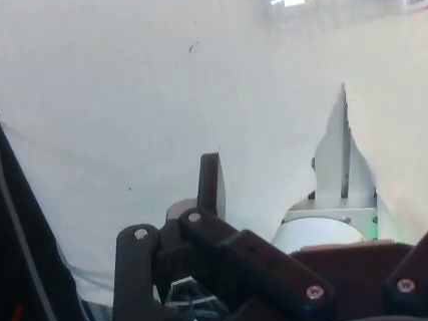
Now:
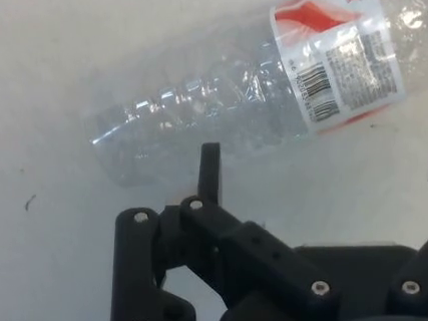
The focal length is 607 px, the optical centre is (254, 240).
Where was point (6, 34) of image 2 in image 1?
out of view
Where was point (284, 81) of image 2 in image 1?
out of view
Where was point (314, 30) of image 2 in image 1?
out of view
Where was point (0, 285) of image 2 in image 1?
[152, 107]
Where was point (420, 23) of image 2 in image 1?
out of view
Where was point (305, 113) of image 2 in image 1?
out of view
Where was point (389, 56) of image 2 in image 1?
out of view
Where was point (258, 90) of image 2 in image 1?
out of view
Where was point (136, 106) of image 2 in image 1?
out of view
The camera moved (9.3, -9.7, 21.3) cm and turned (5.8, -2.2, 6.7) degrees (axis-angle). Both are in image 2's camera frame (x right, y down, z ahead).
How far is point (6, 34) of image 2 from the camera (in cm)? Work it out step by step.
Match in image 1: out of view, so can't triangulate
Depth ≈ 32.8 cm
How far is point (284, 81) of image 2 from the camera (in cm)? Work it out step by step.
Match in image 1: out of view, so can't triangulate
Depth ≈ 27.9 cm
